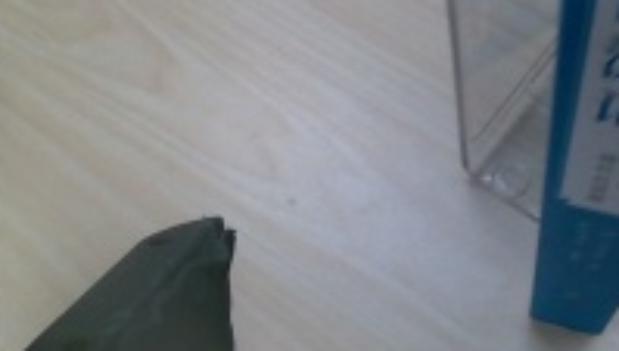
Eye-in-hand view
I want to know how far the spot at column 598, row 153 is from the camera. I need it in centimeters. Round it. 13
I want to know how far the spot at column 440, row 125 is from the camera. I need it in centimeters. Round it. 30
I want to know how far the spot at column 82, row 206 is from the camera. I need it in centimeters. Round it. 33
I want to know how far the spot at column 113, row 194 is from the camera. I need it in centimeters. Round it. 33
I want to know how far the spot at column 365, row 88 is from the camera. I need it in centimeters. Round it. 32
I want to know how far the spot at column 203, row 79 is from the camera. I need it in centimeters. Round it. 34
